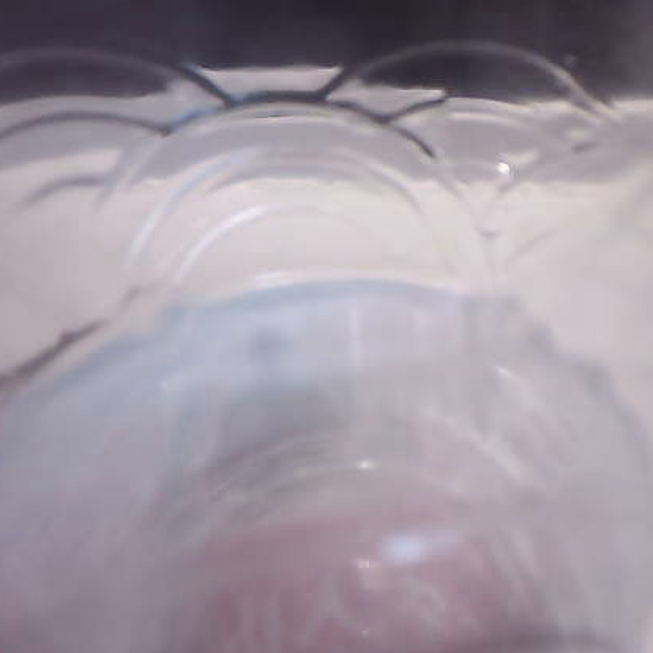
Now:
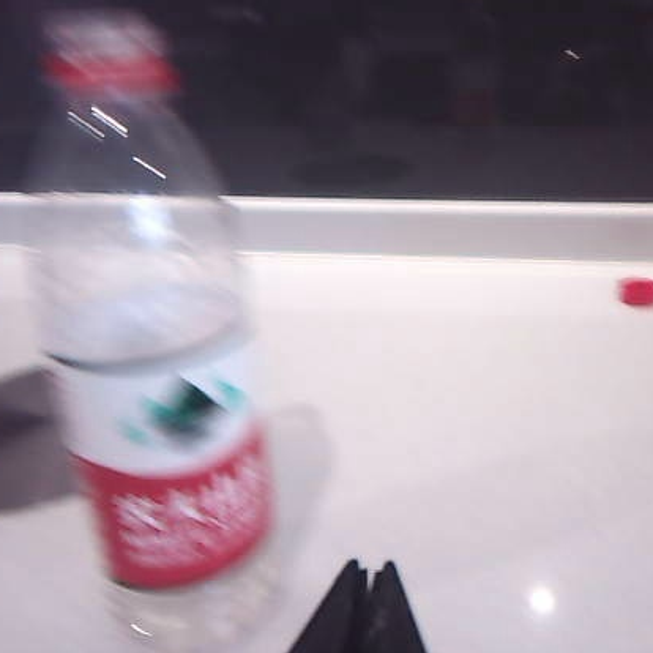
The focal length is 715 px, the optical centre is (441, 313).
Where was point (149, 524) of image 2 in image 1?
out of view
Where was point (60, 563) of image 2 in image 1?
out of view
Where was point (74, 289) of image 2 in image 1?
out of view
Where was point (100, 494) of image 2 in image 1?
out of view
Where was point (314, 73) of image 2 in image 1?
out of view
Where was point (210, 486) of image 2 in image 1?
out of view
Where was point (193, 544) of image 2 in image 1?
out of view
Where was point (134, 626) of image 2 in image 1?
out of view
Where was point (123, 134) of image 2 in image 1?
out of view
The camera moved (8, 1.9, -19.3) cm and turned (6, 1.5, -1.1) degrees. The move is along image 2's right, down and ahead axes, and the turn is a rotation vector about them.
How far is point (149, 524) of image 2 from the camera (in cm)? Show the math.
Same point in image 1: out of view, so can't triangulate
Estimated depth: about 23.9 cm
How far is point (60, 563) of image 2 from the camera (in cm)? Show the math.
Same point in image 1: out of view, so can't triangulate
Estimated depth: about 31.8 cm
